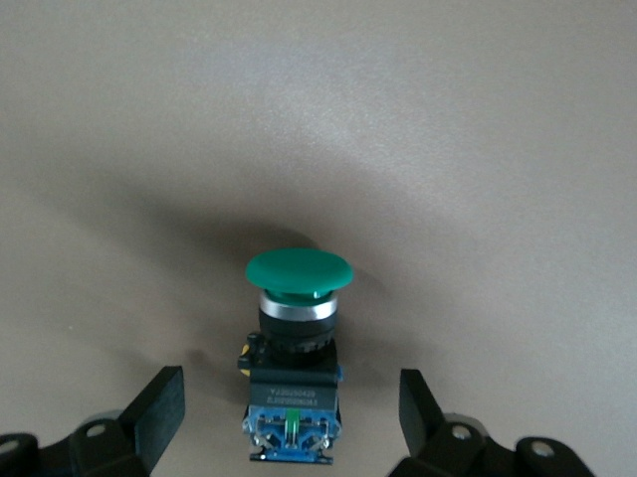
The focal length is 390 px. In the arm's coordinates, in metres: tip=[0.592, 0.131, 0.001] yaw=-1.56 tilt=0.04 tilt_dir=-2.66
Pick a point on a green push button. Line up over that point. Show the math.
Green push button: at (297, 343)
Going straight down, the gripper lands at: (295, 380)
Offset right in the picture: about 0.002 m
Offset up in the picture: about 0.027 m
Picture right, in the arm's axes = (cos(yaw), sin(yaw)) = (cos(-1.56), sin(-1.56)) = (0.011, -1.000)
Picture up, in the arm's axes = (-sin(yaw), cos(yaw)) = (1.000, 0.011)
Move = offset right * picture right + offset up * picture up = 0.002 * (0.011, -1.000) + 0.027 * (1.000, 0.011) = (0.027, -0.002) m
Goal = tip + move = (0.592, 0.131) + (0.027, -0.002) = (0.619, 0.129) m
Distance to move = sqrt(0.027^2 + (-0.002)^2) = 0.027 m
Lined up before the move (within 0.02 m)? 0.027 >= 0.02, so no
